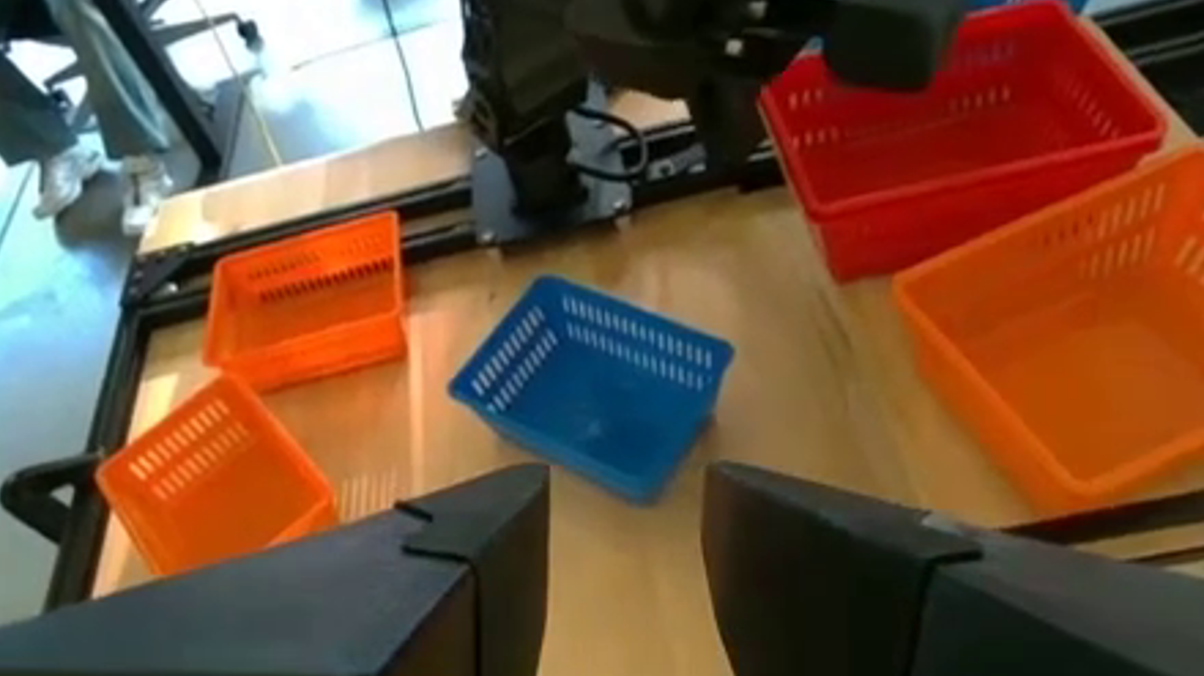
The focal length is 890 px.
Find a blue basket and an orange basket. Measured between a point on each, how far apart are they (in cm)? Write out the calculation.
Blue basket: at (586, 376), depth ≈ 63.8 cm
Orange basket: at (217, 491), depth ≈ 65.2 cm
Offset across the image ≈ 28.5 cm
Depth offset = 65.2 − 63.8 = 1.4 cm
Straight-line distance = √(offset across the image² + depth offset²) = √(28.5² + 1.4²) = 28.5 cm
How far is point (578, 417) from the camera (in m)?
0.615
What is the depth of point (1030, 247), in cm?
52.2
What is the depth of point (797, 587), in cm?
7.8
